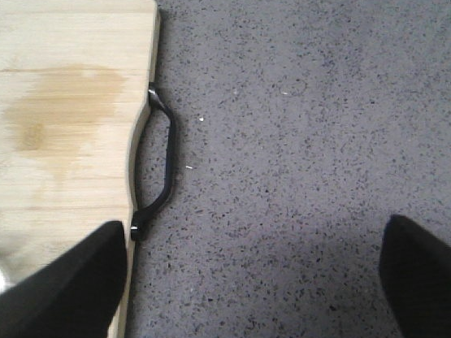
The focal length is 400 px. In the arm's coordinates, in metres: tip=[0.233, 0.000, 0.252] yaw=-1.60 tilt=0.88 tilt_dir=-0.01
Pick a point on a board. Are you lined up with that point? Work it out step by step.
Board: pixel (76, 57)
Spot straight below the gripper: (267, 306)
Gap right in the picture ≈ -0.134 m
Gap up in the picture ≈ 0.172 m
Picture right, in the arm's axes = (cos(yaw), sin(yaw)) = (cos(-1.60), sin(-1.60)) = (-0.029, -1.000)
Picture up, in the arm's axes = (-sin(yaw), cos(yaw)) = (1.000, -0.029)
Move = gap right × picture right + gap up × picture up = -0.134 × (-0.029, -1.000) + 0.172 × (1.000, -0.029) = (0.176, 0.129) m
New position = tip + move = (0.233, 0.000) + (0.176, 0.129) = (0.409, 0.129) m
Length of the move = √(0.176² + 0.129²) = 0.218 m
Lined up (within 0.02 m)? 0.218 ≥ 0.02, so no
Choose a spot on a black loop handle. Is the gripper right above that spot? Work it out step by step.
Black loop handle: pixel (141, 215)
Spot straight below the gripper: (267, 306)
Gap right in the picture ≈ -0.076 m
Gap up in the picture ≈ 0.053 m
Picture right, in the arm's axes = (cos(yaw), sin(yaw)) = (cos(-1.60), sin(-1.60)) = (-0.029, -1.000)
Picture up, in the arm's axes = (-sin(yaw), cos(yaw)) = (1.000, -0.029)
Move = gap right × picture right + gap up × picture up = -0.076 × (-0.029, -1.000) + 0.053 × (1.000, -0.029) = (0.055, 0.074) m
New position = tip + move = (0.233, 0.000) + (0.055, 0.074) = (0.288, 0.074) m
Length of the move = √(0.055² + 0.074²) = 0.092 m
Lined up (within 0.02 m)? 0.092 ≥ 0.02, so no
